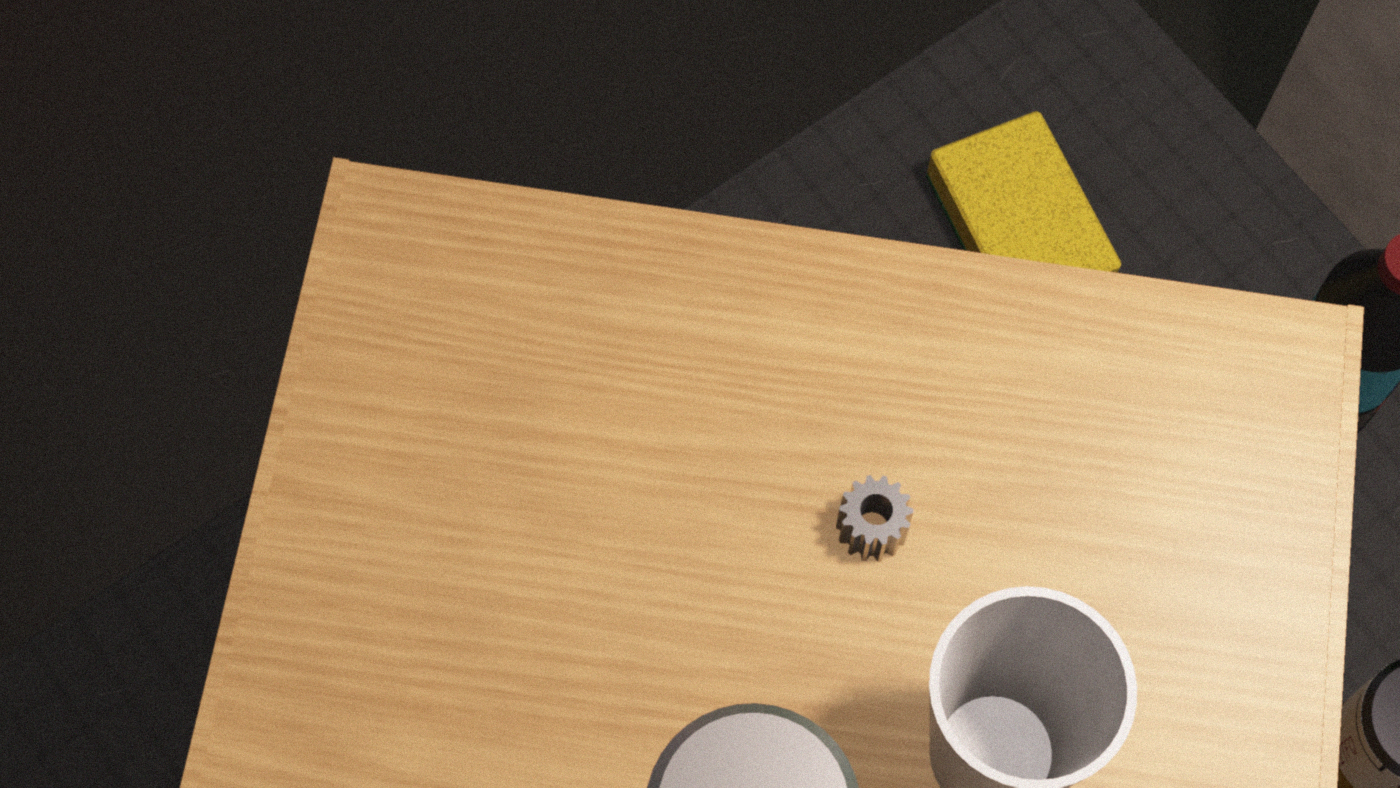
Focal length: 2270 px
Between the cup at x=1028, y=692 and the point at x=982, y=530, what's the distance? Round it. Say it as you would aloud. Seven centimetres
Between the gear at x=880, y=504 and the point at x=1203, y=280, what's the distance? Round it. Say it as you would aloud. Fifty-six centimetres
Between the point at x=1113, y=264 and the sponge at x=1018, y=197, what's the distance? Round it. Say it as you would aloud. Seven centimetres
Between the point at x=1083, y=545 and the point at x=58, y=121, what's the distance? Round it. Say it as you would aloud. One hundred fifty-nine centimetres
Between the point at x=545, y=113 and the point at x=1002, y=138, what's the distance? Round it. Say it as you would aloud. Ninety-four centimetres
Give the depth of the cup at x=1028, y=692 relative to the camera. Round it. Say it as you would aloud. Eighty centimetres
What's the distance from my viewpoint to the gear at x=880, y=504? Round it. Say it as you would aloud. Eighty-four centimetres
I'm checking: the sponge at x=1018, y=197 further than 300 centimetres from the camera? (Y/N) N
